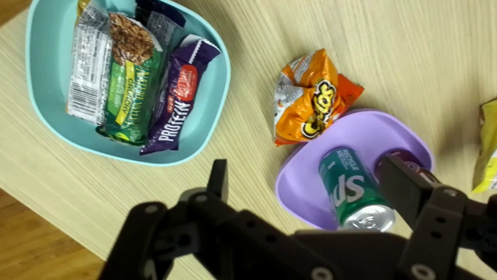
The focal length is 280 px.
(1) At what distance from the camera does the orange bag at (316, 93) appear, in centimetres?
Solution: Approx. 26.9 cm.
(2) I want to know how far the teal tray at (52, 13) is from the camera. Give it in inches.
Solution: Approx. 10.4 in.
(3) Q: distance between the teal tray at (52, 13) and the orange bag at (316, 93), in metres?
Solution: Approx. 0.257 m.
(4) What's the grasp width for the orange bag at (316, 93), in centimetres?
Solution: Approx. 9.0 cm.
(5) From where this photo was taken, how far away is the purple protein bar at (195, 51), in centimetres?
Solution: Approx. 27.5 cm.
